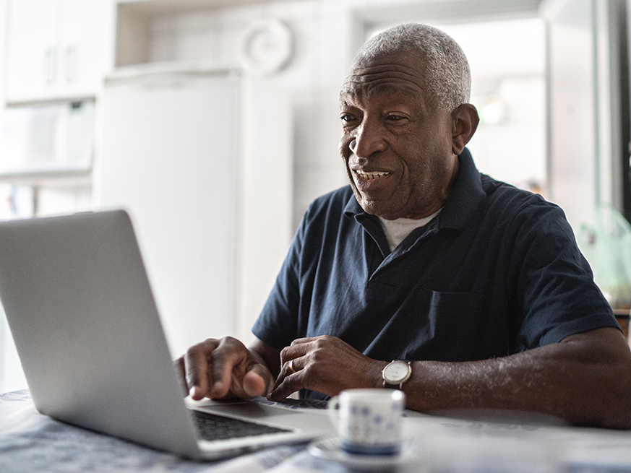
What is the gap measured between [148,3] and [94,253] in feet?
10.1

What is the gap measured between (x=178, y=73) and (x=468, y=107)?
185 cm

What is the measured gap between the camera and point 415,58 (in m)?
1.16

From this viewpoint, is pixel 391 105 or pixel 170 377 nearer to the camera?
pixel 170 377

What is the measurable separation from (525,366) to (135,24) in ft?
10.5

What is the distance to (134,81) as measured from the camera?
2894 mm

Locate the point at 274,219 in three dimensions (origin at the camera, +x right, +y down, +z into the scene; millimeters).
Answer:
(-193, -78, 2978)

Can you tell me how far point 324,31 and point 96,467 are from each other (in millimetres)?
2895

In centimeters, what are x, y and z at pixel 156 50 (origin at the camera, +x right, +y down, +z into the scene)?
(-89, -104, 358)

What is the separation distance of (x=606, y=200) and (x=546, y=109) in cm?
58

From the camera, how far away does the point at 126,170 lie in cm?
290

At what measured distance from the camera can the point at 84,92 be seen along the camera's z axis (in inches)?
128

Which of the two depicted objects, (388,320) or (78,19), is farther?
(78,19)

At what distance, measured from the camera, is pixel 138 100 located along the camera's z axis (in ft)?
9.45

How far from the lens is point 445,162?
1224 mm

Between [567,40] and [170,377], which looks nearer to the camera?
[170,377]

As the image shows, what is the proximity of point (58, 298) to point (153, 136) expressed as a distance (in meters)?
2.24

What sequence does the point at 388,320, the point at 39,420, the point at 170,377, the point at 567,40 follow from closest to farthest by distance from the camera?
the point at 170,377 → the point at 39,420 → the point at 388,320 → the point at 567,40

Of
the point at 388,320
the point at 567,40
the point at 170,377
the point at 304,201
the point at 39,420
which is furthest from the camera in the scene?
the point at 304,201

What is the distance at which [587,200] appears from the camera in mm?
2399

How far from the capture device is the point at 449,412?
32.7 inches

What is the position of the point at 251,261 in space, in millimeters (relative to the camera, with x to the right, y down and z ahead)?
(-281, 108, 2781)

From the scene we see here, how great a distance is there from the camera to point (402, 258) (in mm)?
1151
